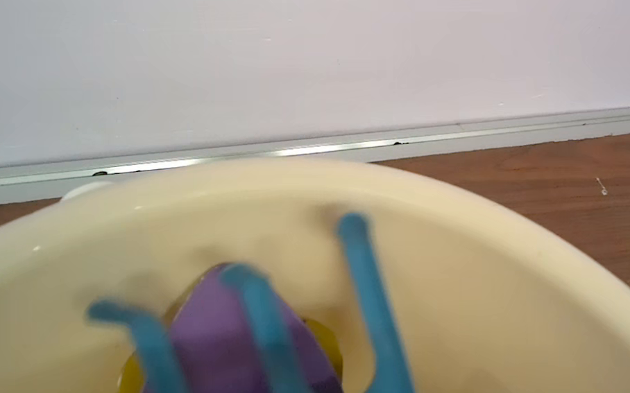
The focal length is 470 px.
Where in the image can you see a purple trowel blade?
(217, 371)

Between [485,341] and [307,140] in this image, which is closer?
[485,341]

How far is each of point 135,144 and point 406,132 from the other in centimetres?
22.3

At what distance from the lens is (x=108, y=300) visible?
0.128 meters

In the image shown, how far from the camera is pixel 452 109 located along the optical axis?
0.417 m

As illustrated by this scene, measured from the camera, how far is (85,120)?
36.6cm

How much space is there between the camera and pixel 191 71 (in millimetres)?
352

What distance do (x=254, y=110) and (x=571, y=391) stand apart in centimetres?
30.6

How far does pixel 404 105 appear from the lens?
0.405 meters

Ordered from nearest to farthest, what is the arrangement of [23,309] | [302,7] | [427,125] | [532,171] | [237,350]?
[23,309] < [237,350] < [302,7] < [532,171] < [427,125]

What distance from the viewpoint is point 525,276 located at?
12.4cm

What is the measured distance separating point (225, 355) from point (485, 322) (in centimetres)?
7.8

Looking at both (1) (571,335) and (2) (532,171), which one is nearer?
(1) (571,335)

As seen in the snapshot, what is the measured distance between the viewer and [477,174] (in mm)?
374

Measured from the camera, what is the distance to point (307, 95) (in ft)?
1.258

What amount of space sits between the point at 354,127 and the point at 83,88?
0.209 meters

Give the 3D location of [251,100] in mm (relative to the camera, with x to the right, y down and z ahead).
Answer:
(-49, -72, 378)

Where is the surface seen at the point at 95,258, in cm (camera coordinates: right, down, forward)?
(-5.1, 1.4, 12.0)
